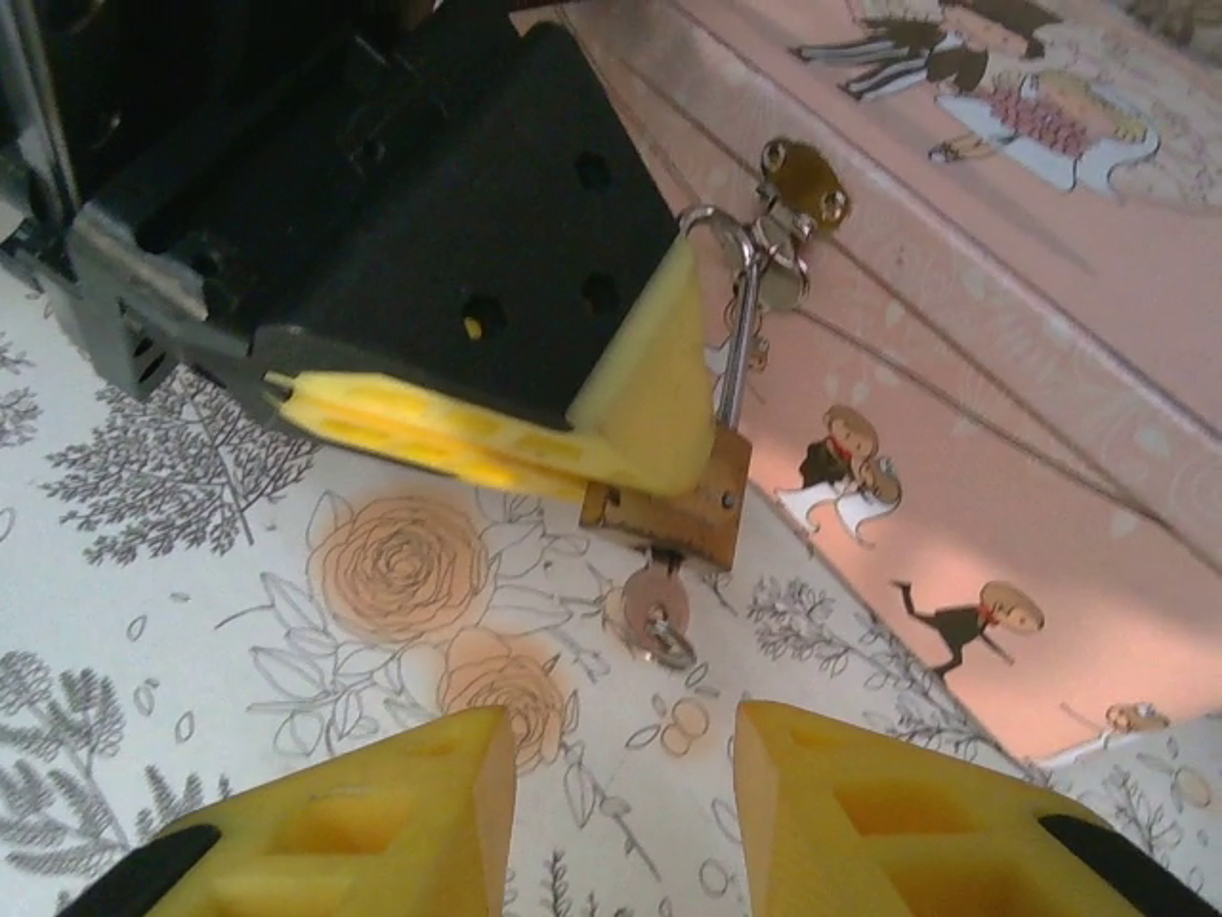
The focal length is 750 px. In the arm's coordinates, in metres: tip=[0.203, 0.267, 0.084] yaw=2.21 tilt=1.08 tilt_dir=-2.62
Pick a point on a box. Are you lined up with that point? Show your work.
Box: at (1033, 530)
Where the gripper would land if lowered straight down: (553, 840)
Gap right in the picture ≈ 0.086 m
Gap up in the picture ≈ 0.047 m
Picture right, in the arm's axes = (cos(yaw), sin(yaw)) = (cos(2.21), sin(2.21)) = (-0.597, 0.803)
Picture up, in the arm's axes = (-sin(yaw), cos(yaw)) = (-0.803, -0.597)
Move = gap right × picture right + gap up × picture up = 0.086 × (-0.597, 0.803) + 0.047 × (-0.803, -0.597) = (-0.089, 0.041) m
New position = tip + move = (0.203, 0.267) + (-0.089, 0.041) = (0.114, 0.308) m
Length of the move = √((-0.089)² + 0.041²) = 0.098 m
Lined up (within 0.02 m)? 0.098 ≥ 0.02, so no
